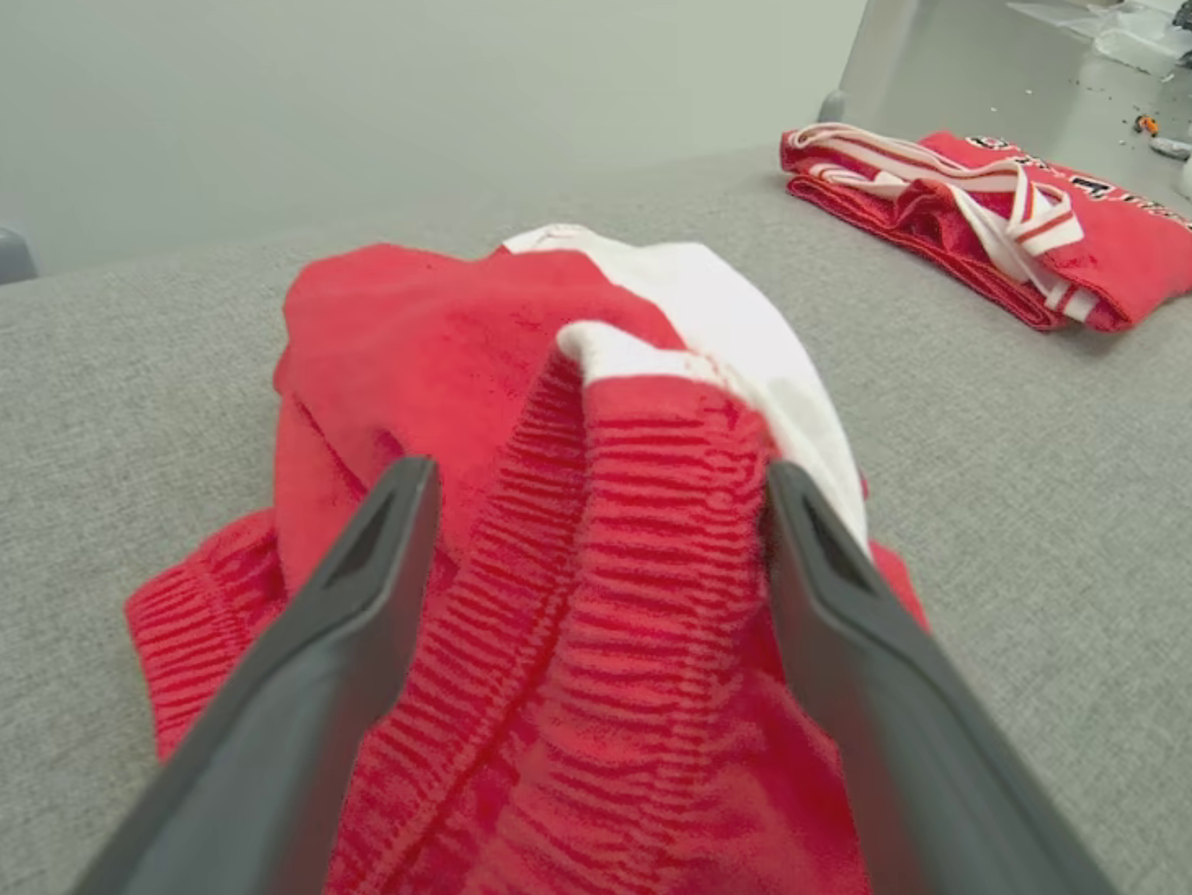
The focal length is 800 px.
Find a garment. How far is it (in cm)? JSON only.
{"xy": [1076, 252], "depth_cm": 32.6}
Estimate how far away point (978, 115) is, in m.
2.036
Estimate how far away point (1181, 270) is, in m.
0.368
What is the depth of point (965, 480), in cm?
24.8
